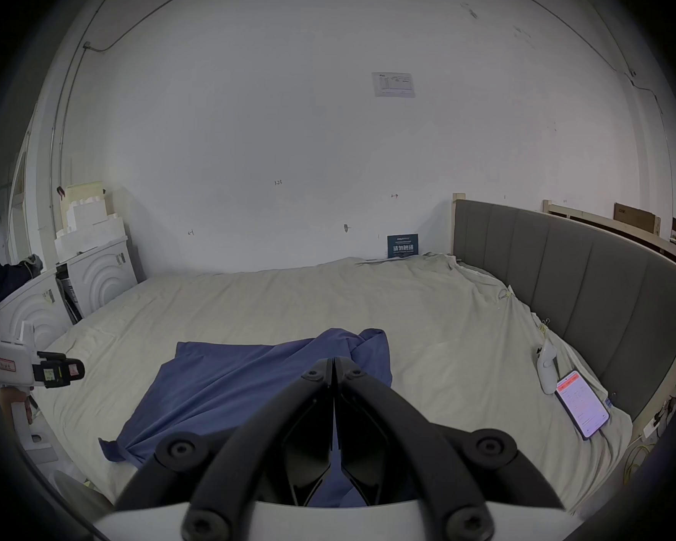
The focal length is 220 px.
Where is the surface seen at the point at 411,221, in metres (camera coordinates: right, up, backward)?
(0.408, 0.267, -1.135)

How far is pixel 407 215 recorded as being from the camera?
44.28 inches

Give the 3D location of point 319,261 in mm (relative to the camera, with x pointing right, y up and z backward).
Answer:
(-107, 53, -1223)

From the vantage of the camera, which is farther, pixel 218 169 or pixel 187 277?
pixel 187 277

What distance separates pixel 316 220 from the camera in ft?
3.76

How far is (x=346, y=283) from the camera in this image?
2.883 feet

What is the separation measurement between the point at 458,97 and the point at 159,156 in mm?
1911

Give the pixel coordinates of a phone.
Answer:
(583, 405)

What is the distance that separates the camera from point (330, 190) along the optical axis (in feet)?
3.57

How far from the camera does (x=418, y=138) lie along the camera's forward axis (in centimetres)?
97.1

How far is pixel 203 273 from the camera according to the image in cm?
126.8

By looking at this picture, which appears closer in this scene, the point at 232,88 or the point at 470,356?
the point at 470,356

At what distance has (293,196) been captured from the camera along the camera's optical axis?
1103 millimetres

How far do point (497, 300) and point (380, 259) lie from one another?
0.68 meters

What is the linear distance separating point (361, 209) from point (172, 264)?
4.396 feet

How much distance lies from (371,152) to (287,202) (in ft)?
1.72

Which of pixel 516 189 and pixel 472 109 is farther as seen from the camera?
pixel 516 189

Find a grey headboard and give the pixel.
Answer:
(566, 287)

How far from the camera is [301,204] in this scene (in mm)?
1116
